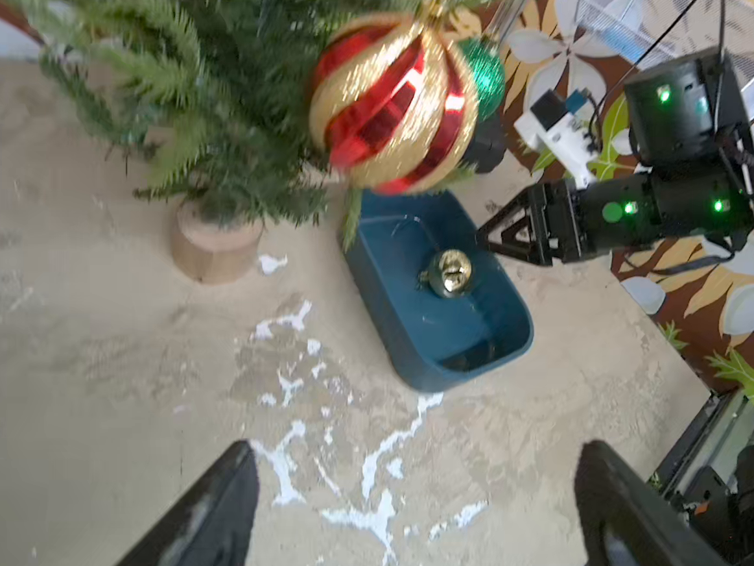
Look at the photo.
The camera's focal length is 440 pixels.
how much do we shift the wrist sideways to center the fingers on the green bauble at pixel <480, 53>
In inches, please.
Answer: Looks like 1.7 inches right.
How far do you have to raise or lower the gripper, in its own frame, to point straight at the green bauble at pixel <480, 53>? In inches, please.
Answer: Go 1.9 inches up.
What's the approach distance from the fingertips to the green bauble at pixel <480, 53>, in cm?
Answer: 26.0 centimetres from the fingertips.
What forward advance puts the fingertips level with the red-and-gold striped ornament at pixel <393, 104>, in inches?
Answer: 4.3 inches from the fingertips.
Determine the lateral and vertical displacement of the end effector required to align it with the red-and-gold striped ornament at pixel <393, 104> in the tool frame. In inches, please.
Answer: Go 0.4 inches left and 1.9 inches up.
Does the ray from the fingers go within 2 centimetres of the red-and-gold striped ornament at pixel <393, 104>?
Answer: No.
